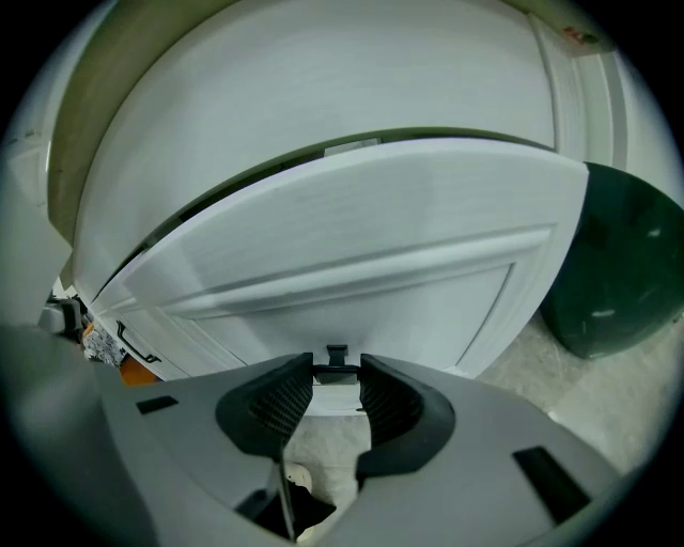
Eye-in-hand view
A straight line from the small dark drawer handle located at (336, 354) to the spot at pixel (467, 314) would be 0.092 m long.
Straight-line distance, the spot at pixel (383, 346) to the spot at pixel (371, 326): 0.027 m.
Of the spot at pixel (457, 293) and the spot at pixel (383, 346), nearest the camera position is the spot at pixel (457, 293).
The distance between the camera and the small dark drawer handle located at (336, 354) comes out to 0.111 m.
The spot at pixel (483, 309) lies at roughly 0.079 m from the camera.
